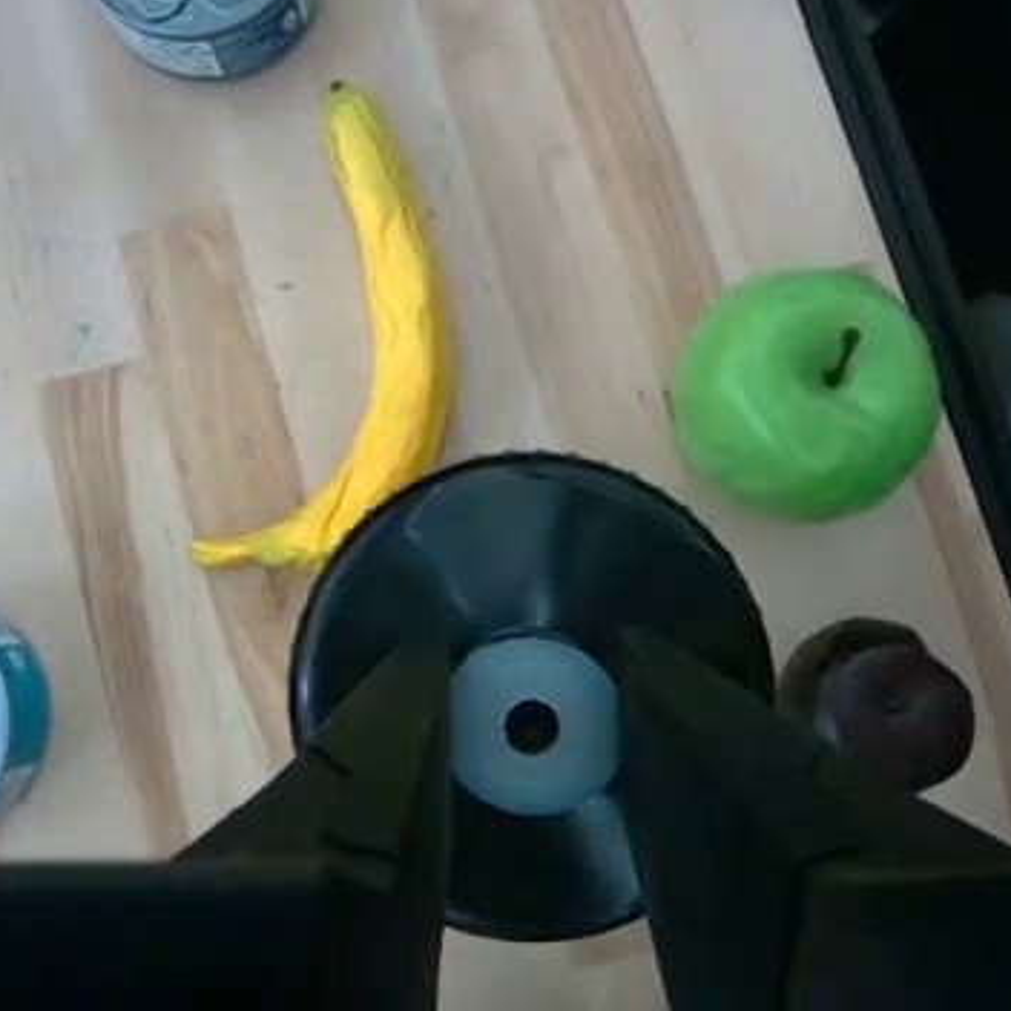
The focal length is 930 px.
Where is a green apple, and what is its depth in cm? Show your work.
Pixel: (811, 386)
Opposite edges: (673, 394), (940, 394)
Size in the image = 940 - 673 = 267 px
True size: about 7.7 cm
Depth = focal length * true size / size in the image = 930 * 7.7 / 267 = 26.8 cm
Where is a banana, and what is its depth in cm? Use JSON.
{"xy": [392, 354], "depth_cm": 30.6}
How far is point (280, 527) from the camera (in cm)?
31.2
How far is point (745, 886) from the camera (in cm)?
7.0
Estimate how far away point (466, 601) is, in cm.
11.6
